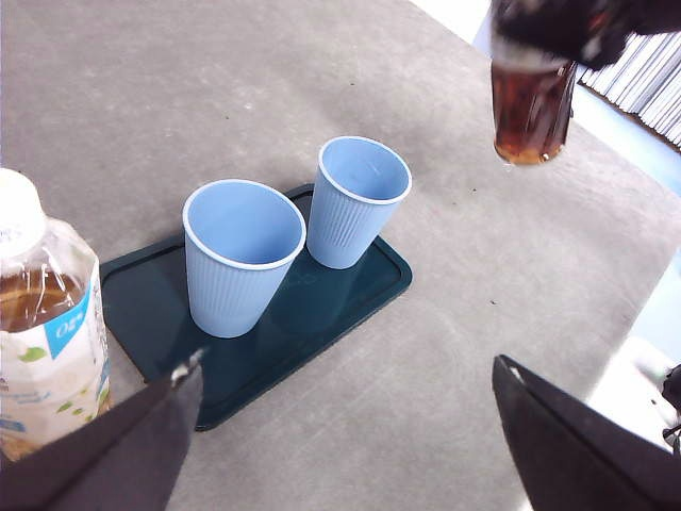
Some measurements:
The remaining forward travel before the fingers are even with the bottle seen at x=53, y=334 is 0.069 m.
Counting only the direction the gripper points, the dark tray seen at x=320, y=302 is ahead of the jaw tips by 0.295 m.
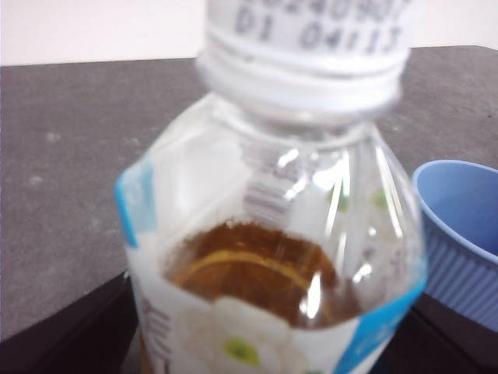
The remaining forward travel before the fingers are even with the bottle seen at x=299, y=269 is 0.053 m.
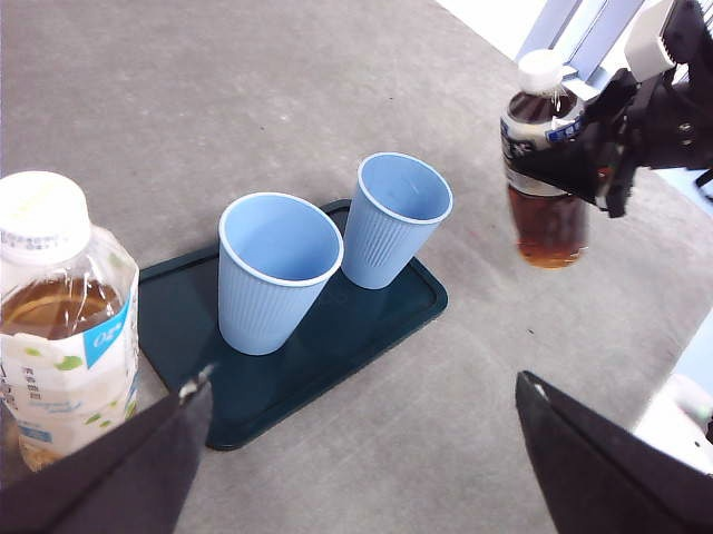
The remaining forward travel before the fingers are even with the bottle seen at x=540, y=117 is 0.322 m.
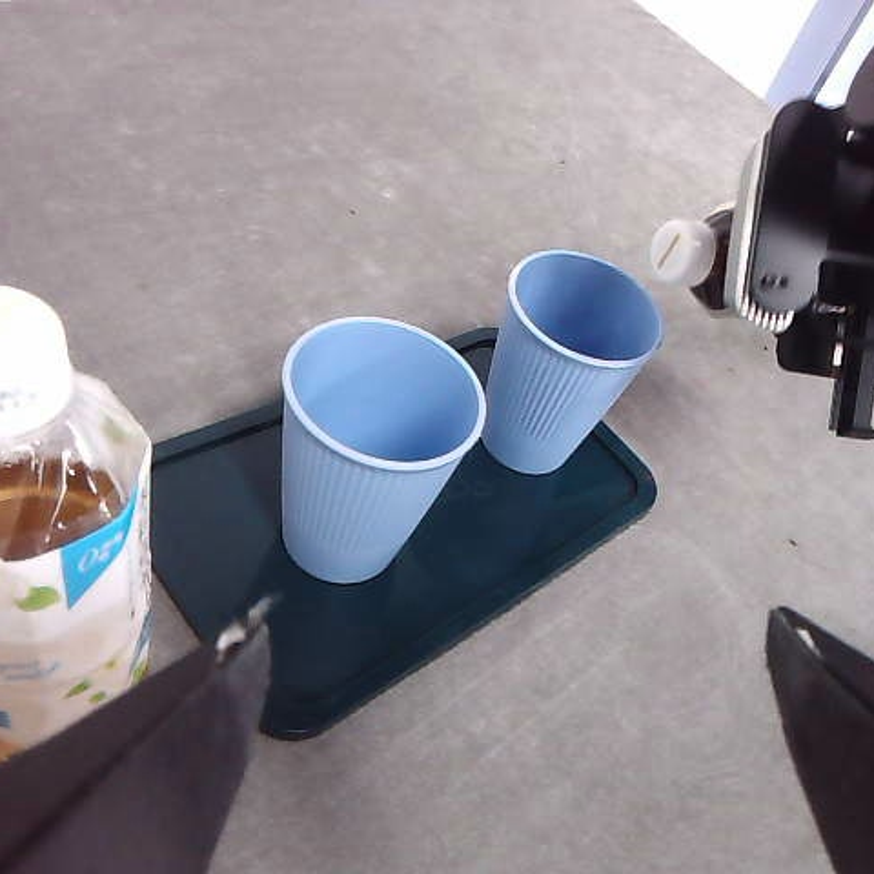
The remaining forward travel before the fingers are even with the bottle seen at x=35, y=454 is 0.070 m.
